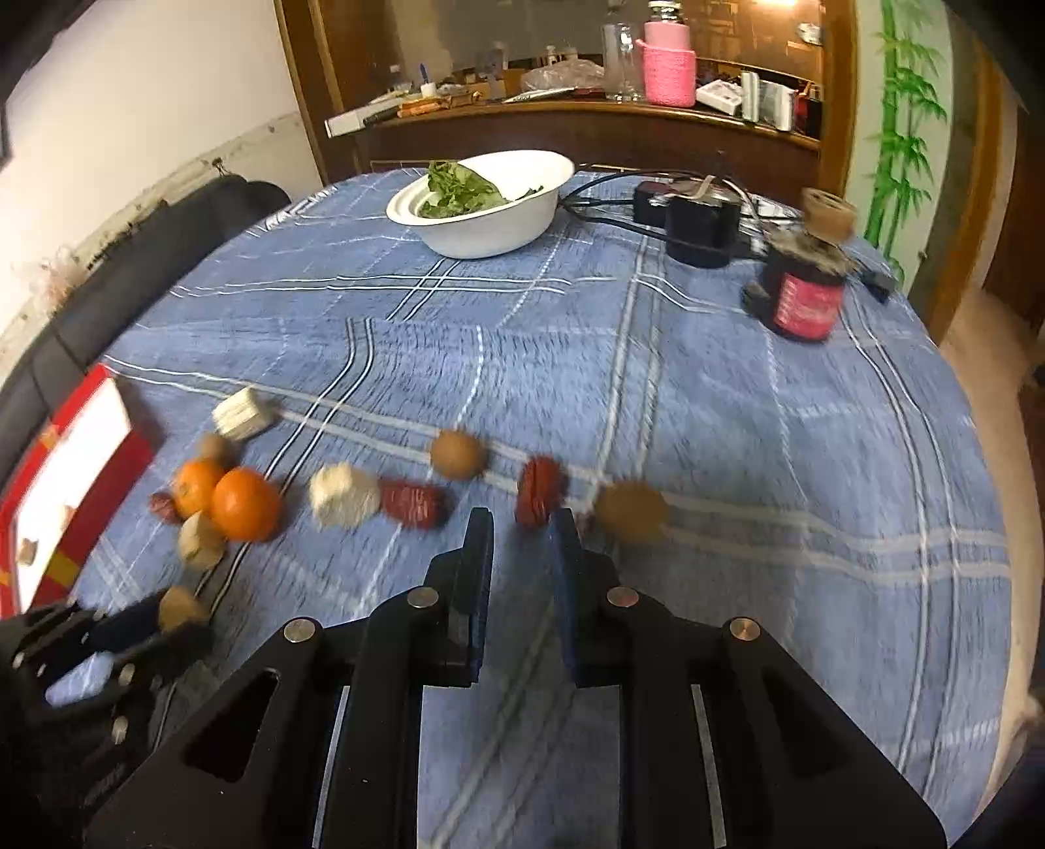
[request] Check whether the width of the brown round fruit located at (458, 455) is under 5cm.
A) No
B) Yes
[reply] B
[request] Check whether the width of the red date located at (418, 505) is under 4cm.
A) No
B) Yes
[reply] B
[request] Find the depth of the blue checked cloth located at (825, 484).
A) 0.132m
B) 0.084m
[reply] A
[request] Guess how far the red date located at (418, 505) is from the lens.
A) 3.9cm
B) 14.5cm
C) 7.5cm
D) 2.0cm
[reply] B
